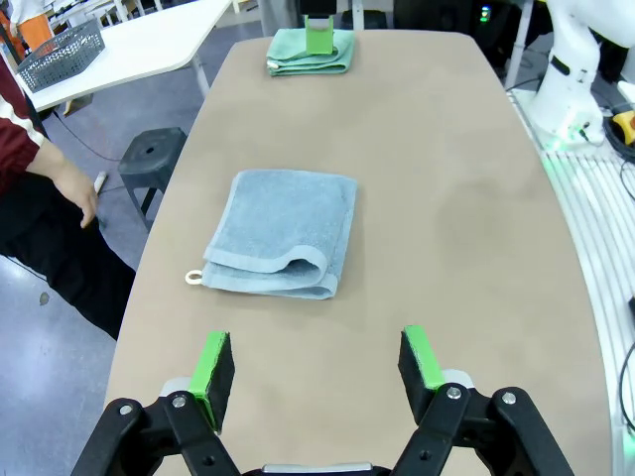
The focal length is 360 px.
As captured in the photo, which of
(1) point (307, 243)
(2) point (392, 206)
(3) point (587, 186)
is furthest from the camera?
(3) point (587, 186)

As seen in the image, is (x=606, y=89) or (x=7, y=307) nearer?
(x=7, y=307)

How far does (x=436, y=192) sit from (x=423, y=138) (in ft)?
0.376

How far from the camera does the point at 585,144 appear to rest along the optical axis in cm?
66.0

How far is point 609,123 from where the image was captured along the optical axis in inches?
27.32

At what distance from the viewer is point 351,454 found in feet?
1.023

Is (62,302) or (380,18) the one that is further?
(380,18)

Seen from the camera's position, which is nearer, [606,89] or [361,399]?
[361,399]

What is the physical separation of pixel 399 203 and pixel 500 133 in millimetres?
246

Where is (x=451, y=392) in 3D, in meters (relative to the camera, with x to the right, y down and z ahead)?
(0.040, 0.043, 0.095)

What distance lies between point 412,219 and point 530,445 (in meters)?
0.400

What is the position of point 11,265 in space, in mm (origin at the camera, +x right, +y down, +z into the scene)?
(-1900, 122, 1677)

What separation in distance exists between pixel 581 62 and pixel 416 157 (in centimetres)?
47.3

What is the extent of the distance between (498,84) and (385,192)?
0.391 m

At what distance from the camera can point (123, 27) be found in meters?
1.126

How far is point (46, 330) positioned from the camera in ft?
4.640

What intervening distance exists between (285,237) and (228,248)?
0.072 metres

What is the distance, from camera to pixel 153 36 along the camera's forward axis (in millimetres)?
974

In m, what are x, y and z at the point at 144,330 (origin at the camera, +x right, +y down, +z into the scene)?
(-0.213, 0.106, 0.407)

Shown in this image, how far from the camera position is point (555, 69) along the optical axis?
1.946ft

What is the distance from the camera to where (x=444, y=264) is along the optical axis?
0.415 m

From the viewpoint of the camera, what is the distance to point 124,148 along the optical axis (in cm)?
207.2

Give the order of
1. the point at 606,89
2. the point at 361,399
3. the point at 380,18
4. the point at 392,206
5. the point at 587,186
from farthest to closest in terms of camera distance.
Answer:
the point at 606,89 → the point at 380,18 → the point at 587,186 → the point at 392,206 → the point at 361,399
